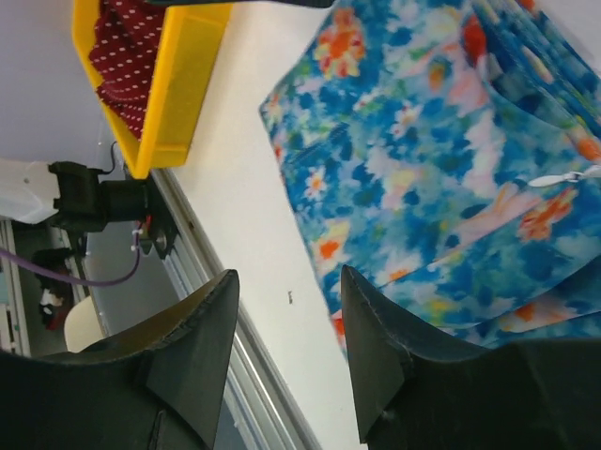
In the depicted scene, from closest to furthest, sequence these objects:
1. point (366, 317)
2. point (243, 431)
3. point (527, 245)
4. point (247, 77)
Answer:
point (366, 317) → point (527, 245) → point (247, 77) → point (243, 431)

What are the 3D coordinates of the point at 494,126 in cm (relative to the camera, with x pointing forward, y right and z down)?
(17.2, 9.0, -4.8)

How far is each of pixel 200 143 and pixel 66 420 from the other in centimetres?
41.9

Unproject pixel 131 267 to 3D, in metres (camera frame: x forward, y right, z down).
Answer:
(0.673, -0.310, 0.073)

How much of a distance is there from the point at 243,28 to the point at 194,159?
0.166m

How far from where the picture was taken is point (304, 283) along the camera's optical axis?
316mm

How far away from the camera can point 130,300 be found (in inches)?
28.15

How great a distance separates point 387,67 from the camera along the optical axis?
0.210m

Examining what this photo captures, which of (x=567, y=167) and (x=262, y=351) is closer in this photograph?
(x=567, y=167)

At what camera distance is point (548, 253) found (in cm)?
13.4

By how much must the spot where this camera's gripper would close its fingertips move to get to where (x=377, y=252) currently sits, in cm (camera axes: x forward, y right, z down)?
(5.4, 4.6, -0.6)

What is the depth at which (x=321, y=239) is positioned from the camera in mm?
235

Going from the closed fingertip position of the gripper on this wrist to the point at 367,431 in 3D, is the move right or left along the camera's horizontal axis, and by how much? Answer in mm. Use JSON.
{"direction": "right", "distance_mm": 21}

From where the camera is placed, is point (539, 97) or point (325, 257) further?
point (325, 257)

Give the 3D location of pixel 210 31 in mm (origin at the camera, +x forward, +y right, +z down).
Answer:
(366, -91, -195)

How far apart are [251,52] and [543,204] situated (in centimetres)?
28.9

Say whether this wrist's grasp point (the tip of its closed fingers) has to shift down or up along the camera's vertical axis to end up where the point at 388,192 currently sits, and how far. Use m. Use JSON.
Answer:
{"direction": "up", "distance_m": 0.039}

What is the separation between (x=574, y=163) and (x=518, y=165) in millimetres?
21

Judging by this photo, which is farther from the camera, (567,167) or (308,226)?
(308,226)

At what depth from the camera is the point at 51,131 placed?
71.8 cm

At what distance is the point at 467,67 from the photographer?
0.578ft

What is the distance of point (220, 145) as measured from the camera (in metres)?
0.403

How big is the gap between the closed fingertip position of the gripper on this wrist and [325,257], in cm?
8.3

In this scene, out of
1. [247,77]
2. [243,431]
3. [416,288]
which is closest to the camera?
[416,288]

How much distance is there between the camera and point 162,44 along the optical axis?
1.163 ft

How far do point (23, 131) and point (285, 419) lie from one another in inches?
28.01

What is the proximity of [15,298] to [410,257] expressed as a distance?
235.6 centimetres
